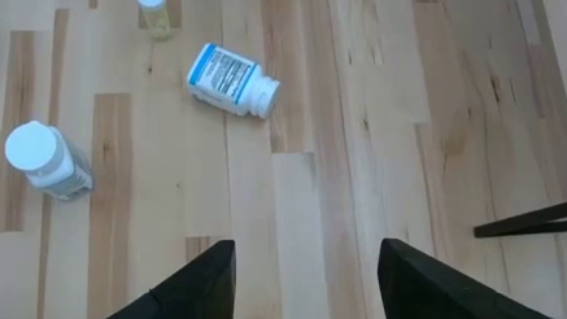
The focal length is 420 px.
the white cap at (33, 145) left/right from fingers: 19.8 centimeters to the left
fingertips to the bottle at (229, 82) along approach axis: 31.5 centimeters
lateral correction for the bottle at (229, 82): Left
